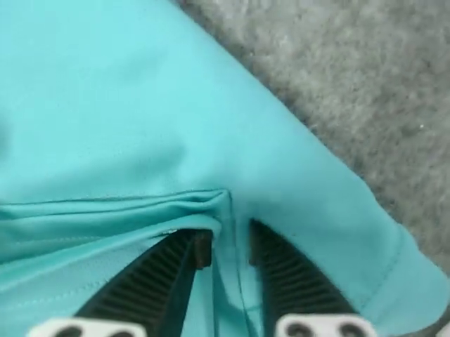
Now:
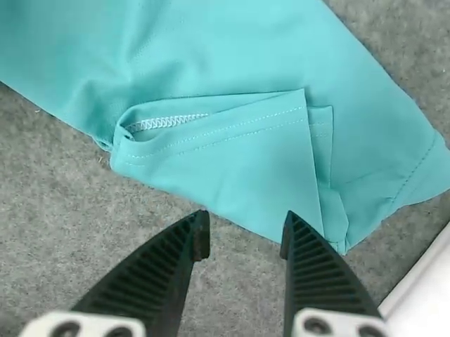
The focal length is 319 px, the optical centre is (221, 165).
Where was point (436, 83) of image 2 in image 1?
[409, 146]
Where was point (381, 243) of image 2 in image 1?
out of view
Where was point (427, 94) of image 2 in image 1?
[395, 162]
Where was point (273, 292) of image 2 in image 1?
out of view
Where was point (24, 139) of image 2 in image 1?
out of view
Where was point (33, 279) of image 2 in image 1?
out of view
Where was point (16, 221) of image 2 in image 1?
out of view
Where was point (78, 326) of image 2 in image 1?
on the gripper
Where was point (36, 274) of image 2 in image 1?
out of view
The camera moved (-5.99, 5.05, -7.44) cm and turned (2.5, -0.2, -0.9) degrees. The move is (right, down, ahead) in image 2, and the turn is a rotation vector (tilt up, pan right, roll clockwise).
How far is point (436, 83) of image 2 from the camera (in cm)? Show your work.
Match in image 1: (409, 146)
Lens distortion: small
Corrected for the turn = (409, 146) rotated by (-2.5, 0.2, 0.9) degrees = (410, 163)
Parallax in y = 163 − 83 = 80 px
Pixels from centre = 163 − 165 = -2 px
Depth = (focal length × move down − pixels from centre × move ahead) / parallax = (319 × 5.05 − (-2) × (-7.44)) / 80 = (1610.95 − 14.88) / 80 = 1596.07 / 80 = 20.0 cm
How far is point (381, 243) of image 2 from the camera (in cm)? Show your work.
Match in image 1: out of view, so can't triangulate
Estimated depth ≈ 22.8 cm
